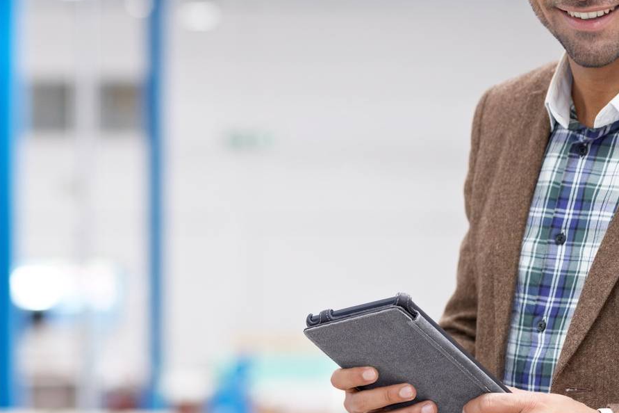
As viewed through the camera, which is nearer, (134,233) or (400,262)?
(400,262)

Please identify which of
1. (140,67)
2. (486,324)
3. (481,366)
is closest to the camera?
(481,366)

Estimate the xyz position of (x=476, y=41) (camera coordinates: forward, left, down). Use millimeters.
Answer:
(8181, -997, -986)

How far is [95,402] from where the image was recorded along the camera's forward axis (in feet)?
19.7

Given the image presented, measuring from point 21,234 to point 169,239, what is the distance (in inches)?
78.2

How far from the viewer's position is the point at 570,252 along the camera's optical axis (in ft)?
4.33

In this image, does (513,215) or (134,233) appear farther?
(134,233)

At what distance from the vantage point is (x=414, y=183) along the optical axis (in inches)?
387

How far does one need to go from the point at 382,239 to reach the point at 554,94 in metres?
8.72

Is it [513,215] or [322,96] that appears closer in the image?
[513,215]

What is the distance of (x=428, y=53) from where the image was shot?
8.92 meters

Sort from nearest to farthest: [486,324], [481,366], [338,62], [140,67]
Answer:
[481,366], [486,324], [338,62], [140,67]

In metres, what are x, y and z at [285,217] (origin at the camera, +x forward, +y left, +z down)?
(10.20, 0.18, 0.08)

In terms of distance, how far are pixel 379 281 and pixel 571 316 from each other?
864cm

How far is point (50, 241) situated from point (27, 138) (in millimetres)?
931

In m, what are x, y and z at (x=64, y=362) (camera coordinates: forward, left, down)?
(11.33, 2.01, 1.28)

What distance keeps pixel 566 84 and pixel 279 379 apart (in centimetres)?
916

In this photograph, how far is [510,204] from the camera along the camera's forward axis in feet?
4.49

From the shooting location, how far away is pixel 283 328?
33.9ft

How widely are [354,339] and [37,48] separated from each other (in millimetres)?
11163

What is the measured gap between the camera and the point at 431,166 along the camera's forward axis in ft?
31.8

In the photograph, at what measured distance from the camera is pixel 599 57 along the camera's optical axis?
1.23m

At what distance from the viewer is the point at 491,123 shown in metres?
1.47
